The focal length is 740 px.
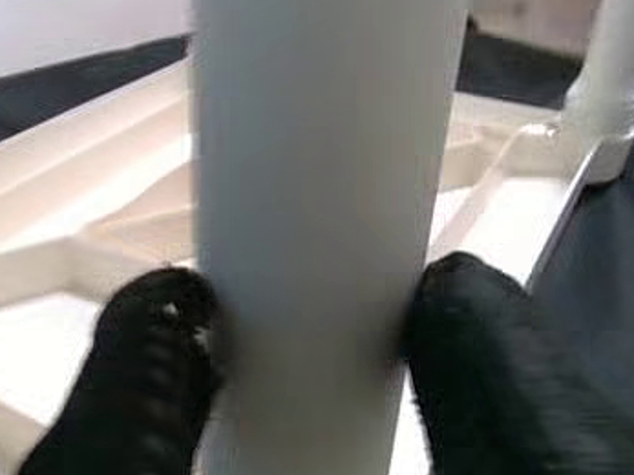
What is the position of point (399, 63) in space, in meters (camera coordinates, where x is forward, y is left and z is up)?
(0.082, -0.009, 0.019)

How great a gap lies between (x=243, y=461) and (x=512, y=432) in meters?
0.05

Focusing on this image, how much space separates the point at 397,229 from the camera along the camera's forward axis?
9.1 cm

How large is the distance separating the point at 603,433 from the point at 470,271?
0.103 feet

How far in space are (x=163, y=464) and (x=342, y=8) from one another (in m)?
0.05

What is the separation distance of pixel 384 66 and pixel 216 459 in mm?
59

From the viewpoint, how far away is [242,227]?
0.09m

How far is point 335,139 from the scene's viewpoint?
8.4 cm

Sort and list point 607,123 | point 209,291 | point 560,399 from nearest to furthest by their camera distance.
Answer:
point 560,399 → point 209,291 → point 607,123

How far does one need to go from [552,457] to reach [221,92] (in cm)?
5.1

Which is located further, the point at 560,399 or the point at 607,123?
the point at 607,123

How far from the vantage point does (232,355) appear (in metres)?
0.10

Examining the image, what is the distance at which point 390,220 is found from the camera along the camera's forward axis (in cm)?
9.0

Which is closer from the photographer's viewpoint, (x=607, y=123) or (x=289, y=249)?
(x=289, y=249)

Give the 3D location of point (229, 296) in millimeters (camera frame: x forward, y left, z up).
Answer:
(95, 11, -8)

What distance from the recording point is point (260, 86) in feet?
0.27

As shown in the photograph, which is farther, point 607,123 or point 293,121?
point 607,123

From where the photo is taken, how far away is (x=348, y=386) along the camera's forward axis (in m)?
0.10

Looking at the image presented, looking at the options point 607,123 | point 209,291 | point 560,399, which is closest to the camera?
point 560,399

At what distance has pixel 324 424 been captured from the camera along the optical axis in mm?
100

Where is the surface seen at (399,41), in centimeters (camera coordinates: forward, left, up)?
(8.1, -0.8, 2.1)

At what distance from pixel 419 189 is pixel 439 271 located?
0.01 meters

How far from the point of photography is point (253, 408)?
0.327 ft
